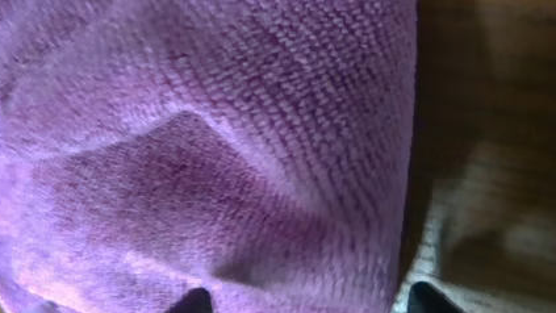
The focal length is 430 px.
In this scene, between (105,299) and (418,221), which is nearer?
(418,221)

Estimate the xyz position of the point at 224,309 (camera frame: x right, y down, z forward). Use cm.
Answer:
(-1.3, 3.8, 10.6)

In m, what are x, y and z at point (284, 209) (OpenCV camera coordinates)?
(0.002, 0.011, 0.091)

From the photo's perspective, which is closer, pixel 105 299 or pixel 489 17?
pixel 489 17

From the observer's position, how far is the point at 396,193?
0.087 metres

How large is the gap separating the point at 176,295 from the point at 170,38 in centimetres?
6.7

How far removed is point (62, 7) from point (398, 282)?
109 millimetres

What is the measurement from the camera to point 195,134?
3.95 inches

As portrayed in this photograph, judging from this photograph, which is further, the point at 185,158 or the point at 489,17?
the point at 185,158

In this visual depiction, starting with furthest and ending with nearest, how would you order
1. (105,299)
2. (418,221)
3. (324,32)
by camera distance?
(105,299) > (418,221) > (324,32)

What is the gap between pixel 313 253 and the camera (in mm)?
89

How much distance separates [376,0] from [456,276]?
0.064 m

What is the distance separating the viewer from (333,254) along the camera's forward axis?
88mm

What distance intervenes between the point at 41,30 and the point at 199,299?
3.10 inches

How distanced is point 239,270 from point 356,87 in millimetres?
50

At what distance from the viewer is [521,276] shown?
89 millimetres

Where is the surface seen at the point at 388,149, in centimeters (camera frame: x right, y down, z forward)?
(2.1, -0.1, 8.1)

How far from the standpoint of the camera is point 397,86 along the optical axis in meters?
0.079

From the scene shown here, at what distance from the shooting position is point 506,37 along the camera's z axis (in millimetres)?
79

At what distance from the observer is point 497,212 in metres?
0.088

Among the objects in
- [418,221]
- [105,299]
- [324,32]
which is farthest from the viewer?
[105,299]

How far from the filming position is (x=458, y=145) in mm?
89

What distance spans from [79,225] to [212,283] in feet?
0.140
